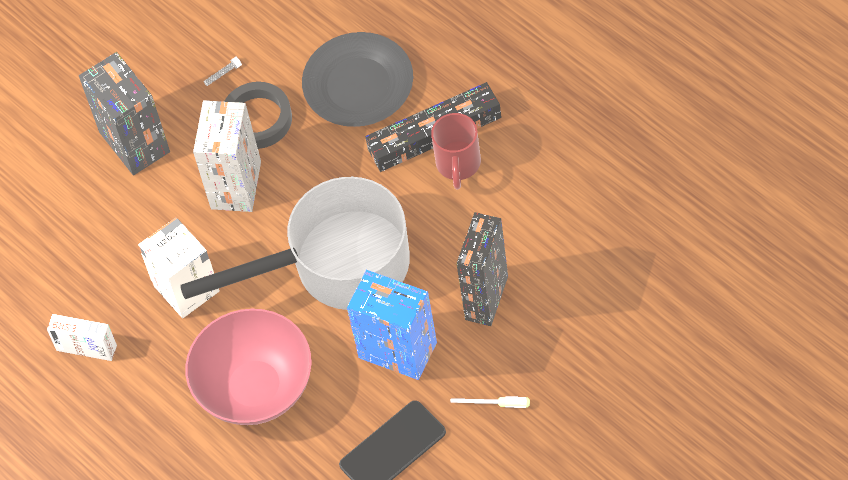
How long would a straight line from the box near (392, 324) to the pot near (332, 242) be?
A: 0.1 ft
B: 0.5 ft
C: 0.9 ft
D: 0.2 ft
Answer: C
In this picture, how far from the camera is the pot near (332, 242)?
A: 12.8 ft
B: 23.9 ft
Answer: A
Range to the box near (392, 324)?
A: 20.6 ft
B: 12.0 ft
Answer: B
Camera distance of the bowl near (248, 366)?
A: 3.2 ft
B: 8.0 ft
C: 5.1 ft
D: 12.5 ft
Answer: D
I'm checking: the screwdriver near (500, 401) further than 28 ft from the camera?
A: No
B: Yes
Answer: A
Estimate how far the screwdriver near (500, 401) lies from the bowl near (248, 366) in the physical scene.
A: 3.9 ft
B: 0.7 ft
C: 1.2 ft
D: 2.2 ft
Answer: C
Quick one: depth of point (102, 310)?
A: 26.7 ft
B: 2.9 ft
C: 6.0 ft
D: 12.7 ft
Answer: D
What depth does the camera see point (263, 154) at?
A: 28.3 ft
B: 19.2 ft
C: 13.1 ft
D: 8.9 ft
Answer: C
